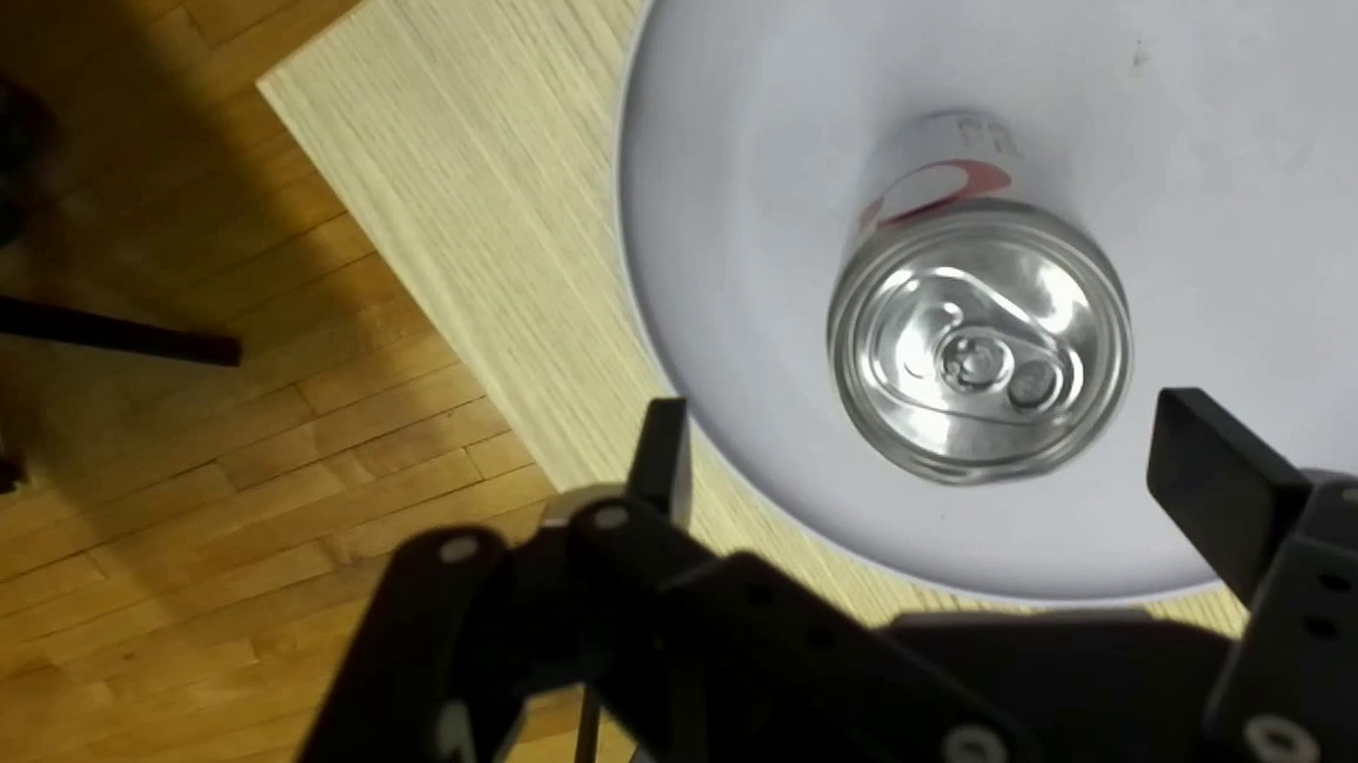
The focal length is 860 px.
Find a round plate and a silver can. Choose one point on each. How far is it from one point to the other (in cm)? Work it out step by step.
Round plate: pixel (1236, 73), depth ~ 22.9 cm
Silver can: pixel (979, 343), depth ~ 15.6 cm
Offset across the image ~ 11.2 cm
Depth offset = 22.9 - 15.6 = 7.3 cm
Distance = sqrt(offset across the image**2 + depth offset**2) = sqrt(11.2**2 + 7.3**2) = 13.4 cm
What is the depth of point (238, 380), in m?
1.212
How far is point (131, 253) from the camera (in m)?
1.153
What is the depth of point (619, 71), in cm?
25.2
